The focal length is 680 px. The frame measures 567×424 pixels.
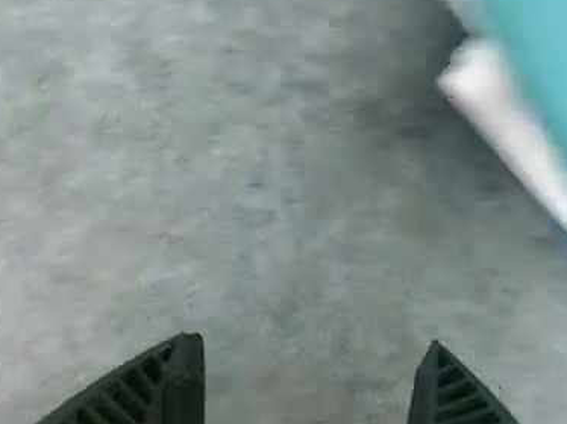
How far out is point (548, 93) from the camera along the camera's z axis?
0.188 m

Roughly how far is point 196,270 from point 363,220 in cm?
5.9

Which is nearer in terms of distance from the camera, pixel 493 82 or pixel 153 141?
pixel 493 82

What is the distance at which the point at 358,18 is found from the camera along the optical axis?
0.234 m

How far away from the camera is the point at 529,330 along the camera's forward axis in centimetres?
24.4

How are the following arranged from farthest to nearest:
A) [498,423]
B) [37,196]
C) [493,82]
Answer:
1. [37,196]
2. [493,82]
3. [498,423]

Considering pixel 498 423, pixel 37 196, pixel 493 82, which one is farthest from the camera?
pixel 37 196

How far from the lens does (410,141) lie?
23.7 cm

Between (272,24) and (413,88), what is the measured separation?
0.171 ft

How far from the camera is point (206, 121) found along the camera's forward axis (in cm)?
22.8

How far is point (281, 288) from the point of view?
23.2 centimetres

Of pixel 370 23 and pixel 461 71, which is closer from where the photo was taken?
pixel 461 71

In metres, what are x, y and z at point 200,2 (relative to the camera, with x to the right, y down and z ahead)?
(-0.027, -0.069, 0.227)

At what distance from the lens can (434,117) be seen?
0.238m

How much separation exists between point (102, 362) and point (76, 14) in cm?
11.5

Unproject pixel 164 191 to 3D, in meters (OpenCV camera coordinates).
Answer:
(-0.040, -0.007, 0.227)

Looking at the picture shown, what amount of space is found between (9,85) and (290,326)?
12.2cm

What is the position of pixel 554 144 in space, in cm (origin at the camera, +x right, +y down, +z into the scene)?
(7.4, -1.8, 19.3)

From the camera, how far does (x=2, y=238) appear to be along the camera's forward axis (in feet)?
0.723

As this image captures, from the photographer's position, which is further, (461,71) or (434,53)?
(434,53)

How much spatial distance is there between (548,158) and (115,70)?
5.38 inches

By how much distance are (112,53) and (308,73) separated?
65mm

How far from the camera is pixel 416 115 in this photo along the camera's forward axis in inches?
9.32
